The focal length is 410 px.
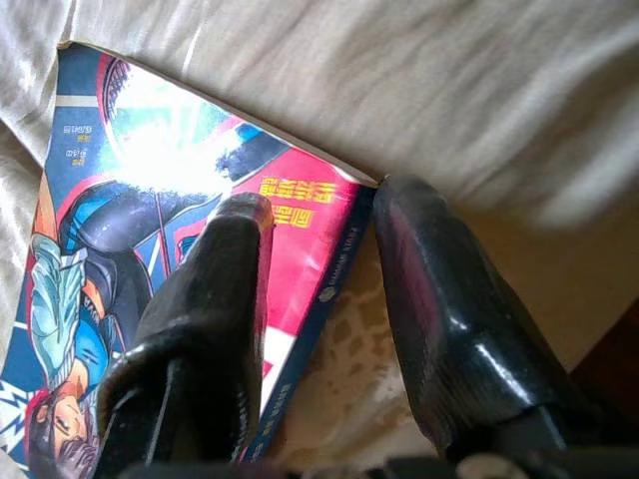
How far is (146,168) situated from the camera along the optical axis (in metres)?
0.165

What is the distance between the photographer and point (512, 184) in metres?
0.106

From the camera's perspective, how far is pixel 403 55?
0.113 metres

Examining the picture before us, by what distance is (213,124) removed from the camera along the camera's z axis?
147 millimetres

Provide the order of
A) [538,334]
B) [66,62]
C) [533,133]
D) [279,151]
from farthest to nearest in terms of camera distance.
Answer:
[66,62] > [279,151] > [533,133] > [538,334]

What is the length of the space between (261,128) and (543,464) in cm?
11.7

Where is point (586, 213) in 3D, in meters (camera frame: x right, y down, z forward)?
(0.072, -0.006, 0.105)

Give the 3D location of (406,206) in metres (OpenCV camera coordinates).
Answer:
(0.021, -0.006, 0.091)

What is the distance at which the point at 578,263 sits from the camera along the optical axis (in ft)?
0.354

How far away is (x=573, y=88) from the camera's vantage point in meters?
0.098

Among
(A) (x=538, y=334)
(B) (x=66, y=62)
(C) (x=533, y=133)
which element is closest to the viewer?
(A) (x=538, y=334)

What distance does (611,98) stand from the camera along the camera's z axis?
0.322 ft

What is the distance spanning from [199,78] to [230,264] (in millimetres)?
112

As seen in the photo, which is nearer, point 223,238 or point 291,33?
point 223,238

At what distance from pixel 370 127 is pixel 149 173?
9.6 cm

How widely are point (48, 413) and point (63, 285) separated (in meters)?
0.066

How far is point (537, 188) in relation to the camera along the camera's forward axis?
10.4 cm

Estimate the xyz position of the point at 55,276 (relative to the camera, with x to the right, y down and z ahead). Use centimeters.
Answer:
(-13.1, 2.2, 20.3)

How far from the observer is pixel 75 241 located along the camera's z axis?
0.194m

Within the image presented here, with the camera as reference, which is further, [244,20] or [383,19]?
[244,20]

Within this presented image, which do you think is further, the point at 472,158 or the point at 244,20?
the point at 244,20

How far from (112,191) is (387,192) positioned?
132mm

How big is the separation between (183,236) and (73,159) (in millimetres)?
86
